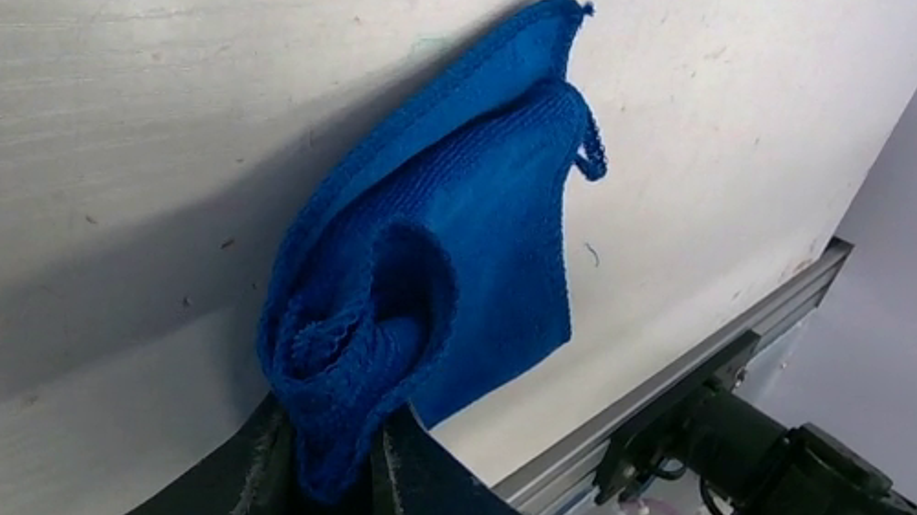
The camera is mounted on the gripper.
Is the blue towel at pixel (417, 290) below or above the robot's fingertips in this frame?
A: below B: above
B
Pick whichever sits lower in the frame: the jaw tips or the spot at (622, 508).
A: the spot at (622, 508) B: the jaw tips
A
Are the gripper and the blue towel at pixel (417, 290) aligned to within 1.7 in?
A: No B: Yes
B
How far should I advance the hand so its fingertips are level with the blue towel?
0.6 in
